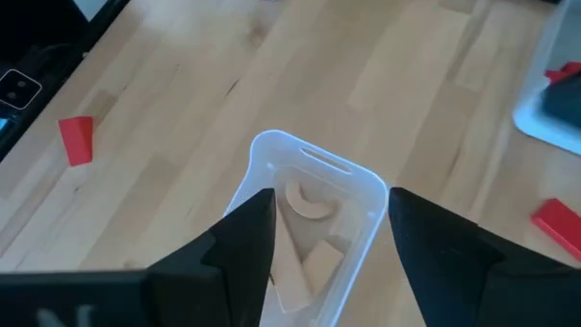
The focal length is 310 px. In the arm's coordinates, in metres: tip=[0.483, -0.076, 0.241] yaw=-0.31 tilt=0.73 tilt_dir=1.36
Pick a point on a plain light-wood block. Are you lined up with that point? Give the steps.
Plain light-wood block: pixel (323, 259)
Where the gripper would land if lowered straight down: (336, 249)
Offset right in the picture ≈ -0.014 m
Offset up in the picture ≈ -0.010 m
Picture right, in the arm's axes = (cos(yaw), sin(yaw)) = (cos(-0.31), sin(-0.31)) = (0.952, -0.305)
Picture up, in the arm's axes = (-sin(yaw), cos(yaw)) = (0.305, 0.952)
Move = offset right × picture right + offset up × picture up = -0.014 × (0.952, -0.305) + (-0.010) × (0.305, 0.952) = (-0.016, -0.005) m
Target = tip + move = (0.483, -0.076) + (-0.016, -0.005) = (0.467, -0.081) m
Length of the move = √((-0.016)² + (-0.005)²) = 0.017 m
Lined up (within 0.02 m)? 0.017 < 0.02, so yes
